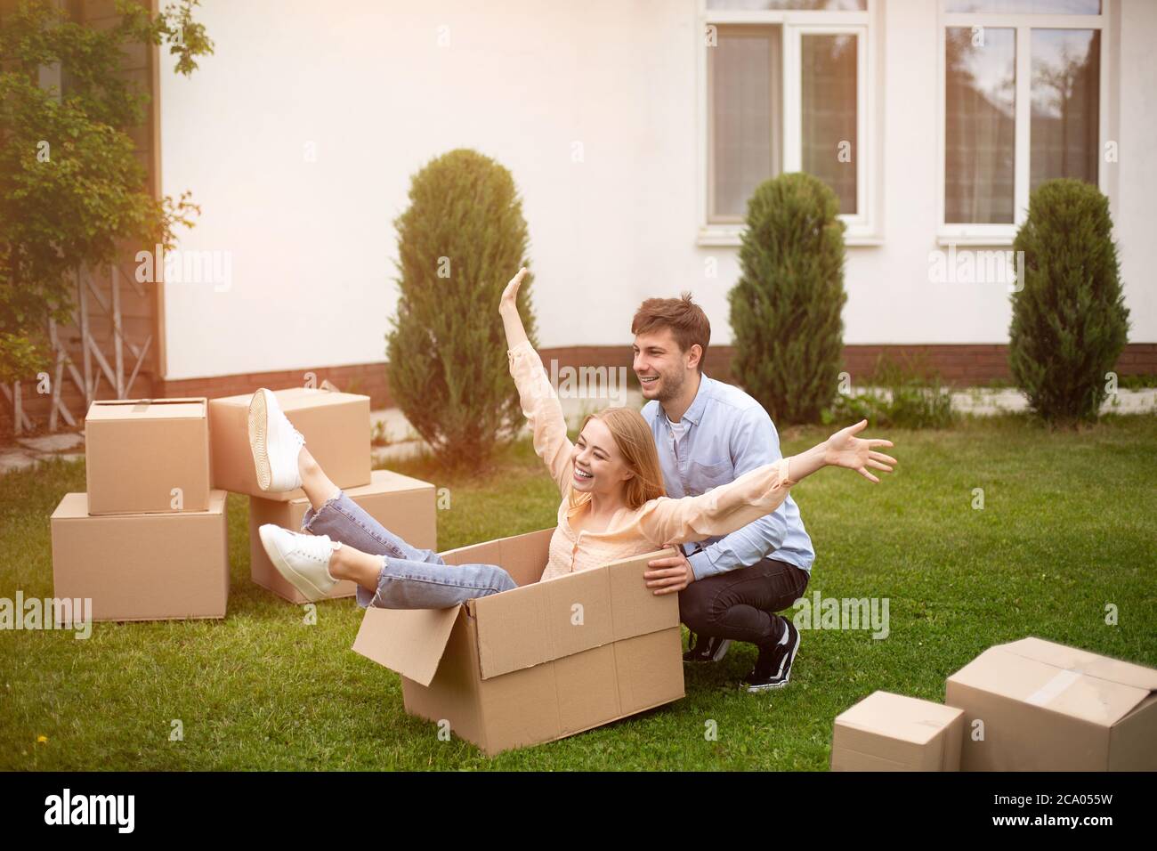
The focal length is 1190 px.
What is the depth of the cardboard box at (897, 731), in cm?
283.8
